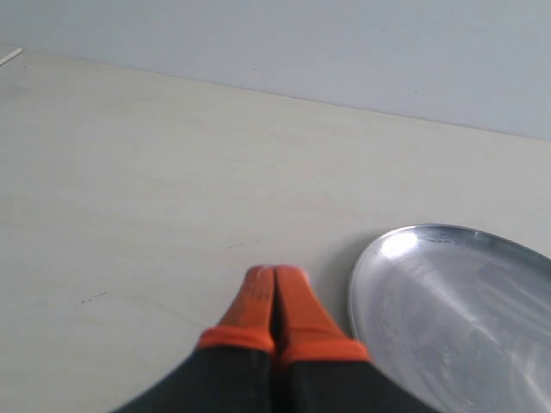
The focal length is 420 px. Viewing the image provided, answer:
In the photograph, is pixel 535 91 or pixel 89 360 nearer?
pixel 89 360

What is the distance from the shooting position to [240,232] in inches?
15.68

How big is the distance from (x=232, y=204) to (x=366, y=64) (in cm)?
33.9

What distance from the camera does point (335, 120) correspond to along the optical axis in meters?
0.63

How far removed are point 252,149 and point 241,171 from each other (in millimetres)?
54

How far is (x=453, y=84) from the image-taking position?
2.137ft

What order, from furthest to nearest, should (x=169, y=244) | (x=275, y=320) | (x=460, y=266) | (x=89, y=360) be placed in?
(x=460, y=266), (x=169, y=244), (x=89, y=360), (x=275, y=320)

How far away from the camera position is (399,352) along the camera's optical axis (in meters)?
0.32

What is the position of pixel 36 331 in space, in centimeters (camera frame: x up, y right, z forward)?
(-9.7, -15.9, 28.7)

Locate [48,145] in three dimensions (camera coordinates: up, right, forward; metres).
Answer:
(0.045, -0.243, 0.461)

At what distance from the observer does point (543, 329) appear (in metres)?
0.36

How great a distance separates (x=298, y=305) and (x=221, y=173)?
1.268ft

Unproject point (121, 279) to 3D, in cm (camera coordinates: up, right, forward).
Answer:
(-7.2, -11.9, 33.3)

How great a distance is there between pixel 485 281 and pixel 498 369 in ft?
0.31

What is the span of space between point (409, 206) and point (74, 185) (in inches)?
13.92

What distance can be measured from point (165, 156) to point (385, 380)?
1.449ft

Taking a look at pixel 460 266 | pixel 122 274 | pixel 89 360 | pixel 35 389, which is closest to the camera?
pixel 35 389

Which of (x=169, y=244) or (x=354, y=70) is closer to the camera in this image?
(x=169, y=244)

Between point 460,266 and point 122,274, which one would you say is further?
point 460,266

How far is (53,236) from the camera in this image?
0.36m

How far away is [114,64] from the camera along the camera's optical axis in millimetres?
651

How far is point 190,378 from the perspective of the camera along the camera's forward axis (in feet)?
0.22

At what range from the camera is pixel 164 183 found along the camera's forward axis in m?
0.44
